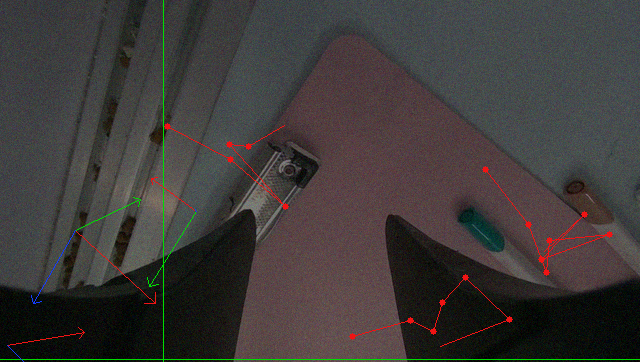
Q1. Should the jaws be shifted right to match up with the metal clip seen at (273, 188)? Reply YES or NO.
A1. NO

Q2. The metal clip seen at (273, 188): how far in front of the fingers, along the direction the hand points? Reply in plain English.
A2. The forward distance from the fingertips along the approach axis to the metal clip seen at (273, 188) is 2.7 cm.

